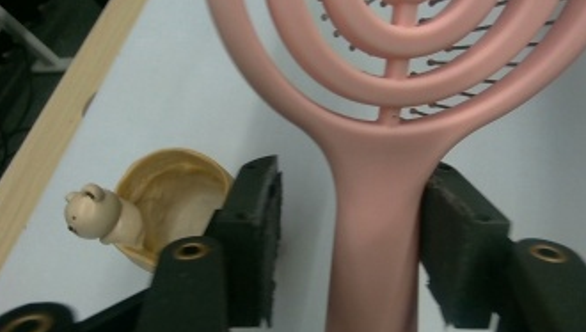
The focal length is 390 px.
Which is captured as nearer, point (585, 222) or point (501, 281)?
point (501, 281)

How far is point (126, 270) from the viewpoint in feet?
0.949

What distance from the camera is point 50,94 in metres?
1.638

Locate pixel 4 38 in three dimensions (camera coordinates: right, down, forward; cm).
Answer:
(-121.3, -53.9, 166.5)

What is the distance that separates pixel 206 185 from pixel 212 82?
0.150 meters

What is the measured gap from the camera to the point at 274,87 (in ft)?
0.253

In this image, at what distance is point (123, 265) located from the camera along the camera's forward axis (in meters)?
0.293

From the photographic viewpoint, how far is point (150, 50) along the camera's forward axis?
0.411 metres

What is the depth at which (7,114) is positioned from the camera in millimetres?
1655

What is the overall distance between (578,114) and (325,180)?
6.81 inches

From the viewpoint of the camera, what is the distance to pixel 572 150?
234 mm

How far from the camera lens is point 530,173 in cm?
23.5

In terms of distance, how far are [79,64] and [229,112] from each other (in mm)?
262

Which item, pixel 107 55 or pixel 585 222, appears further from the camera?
pixel 107 55

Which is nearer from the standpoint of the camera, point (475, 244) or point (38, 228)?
point (475, 244)

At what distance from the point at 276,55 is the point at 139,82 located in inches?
5.71

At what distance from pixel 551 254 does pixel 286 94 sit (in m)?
0.058

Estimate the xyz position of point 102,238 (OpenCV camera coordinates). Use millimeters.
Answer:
(-99, 38, 204)

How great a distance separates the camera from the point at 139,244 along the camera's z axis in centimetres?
20.9

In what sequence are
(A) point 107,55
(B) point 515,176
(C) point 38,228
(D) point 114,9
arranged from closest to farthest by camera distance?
1. (B) point 515,176
2. (C) point 38,228
3. (A) point 107,55
4. (D) point 114,9

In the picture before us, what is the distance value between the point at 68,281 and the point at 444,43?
1.058 feet

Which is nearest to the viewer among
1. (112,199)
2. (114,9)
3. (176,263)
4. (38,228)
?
(176,263)

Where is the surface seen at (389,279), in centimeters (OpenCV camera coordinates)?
(2.3, 2.7, 9.0)
